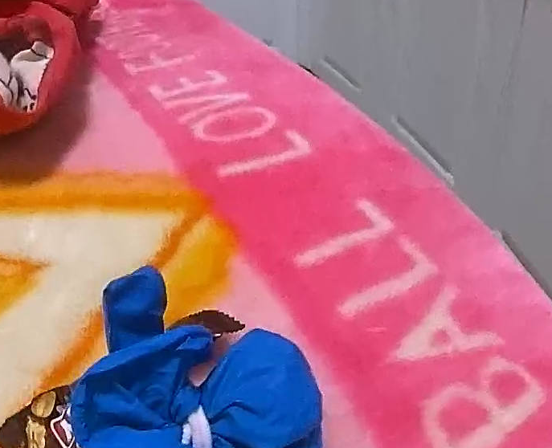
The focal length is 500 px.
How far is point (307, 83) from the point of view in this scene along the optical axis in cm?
32.1

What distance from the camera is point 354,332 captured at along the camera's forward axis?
0.549 ft

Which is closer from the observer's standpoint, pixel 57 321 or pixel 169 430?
pixel 169 430

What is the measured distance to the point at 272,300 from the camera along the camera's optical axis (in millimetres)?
177

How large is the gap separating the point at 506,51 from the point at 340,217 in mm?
673

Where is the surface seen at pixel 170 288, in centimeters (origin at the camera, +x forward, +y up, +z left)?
(17.8, -2.4, 3.9)

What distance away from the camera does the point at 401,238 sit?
0.21 metres

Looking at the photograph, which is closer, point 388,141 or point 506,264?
point 506,264

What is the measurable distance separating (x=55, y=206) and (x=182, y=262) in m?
0.07

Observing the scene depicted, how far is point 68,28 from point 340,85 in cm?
114.5

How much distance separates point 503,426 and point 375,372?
0.160 ft

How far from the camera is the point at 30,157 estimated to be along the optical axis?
0.25 m

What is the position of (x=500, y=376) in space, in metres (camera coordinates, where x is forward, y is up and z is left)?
(0.158, -0.048, -0.082)

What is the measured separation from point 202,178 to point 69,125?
4.05 inches

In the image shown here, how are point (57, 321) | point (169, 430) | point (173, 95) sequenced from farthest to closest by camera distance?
point (173, 95) > point (57, 321) > point (169, 430)

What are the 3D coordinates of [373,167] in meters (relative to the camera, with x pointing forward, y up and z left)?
(0.247, 0.030, -0.049)

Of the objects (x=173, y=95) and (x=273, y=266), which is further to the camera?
(x=173, y=95)

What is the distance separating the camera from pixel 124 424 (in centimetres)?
10.4

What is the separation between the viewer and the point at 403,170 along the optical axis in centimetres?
24.9

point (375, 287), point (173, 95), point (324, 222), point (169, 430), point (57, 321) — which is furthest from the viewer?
point (173, 95)

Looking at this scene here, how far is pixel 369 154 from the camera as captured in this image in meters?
0.26

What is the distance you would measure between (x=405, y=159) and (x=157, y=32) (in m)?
0.26

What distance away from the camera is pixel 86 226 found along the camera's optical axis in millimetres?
203
